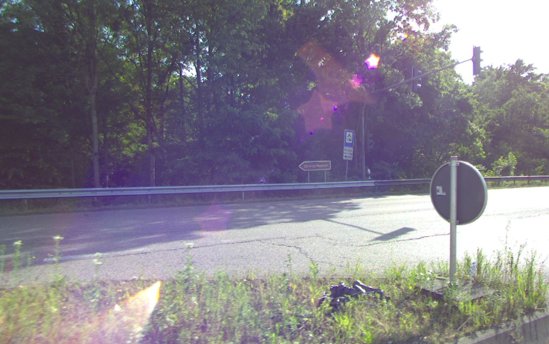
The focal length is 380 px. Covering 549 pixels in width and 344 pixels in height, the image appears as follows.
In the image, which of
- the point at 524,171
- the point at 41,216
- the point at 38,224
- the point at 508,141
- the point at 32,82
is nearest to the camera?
the point at 38,224

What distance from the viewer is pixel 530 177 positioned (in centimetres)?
2924

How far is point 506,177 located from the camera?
2773 centimetres

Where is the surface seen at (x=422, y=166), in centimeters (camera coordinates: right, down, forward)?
(1136, -40, 2859)

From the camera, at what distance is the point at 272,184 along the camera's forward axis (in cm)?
1770

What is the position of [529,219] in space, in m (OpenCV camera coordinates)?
(6.54, 1.16, 9.55)

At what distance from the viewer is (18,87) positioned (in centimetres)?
1535

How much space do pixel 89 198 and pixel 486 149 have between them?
3750 cm

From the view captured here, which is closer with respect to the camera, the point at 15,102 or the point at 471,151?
the point at 15,102

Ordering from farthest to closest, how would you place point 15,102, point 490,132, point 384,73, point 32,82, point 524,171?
point 490,132, point 524,171, point 384,73, point 32,82, point 15,102

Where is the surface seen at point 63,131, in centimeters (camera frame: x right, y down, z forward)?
(-870, -162, 1583)

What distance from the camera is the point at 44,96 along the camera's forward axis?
17213 millimetres

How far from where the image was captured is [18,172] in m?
16.5

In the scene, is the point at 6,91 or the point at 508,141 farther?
the point at 508,141

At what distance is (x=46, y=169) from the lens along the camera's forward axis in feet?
56.5

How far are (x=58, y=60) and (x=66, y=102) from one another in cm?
200

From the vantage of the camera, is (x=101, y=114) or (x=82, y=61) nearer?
(x=82, y=61)

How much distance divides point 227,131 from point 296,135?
537 cm

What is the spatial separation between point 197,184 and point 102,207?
12.5ft

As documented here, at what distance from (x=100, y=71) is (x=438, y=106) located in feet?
86.5

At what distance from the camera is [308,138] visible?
2240 centimetres

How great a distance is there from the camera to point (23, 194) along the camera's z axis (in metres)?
12.8

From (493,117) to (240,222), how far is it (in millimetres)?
44952
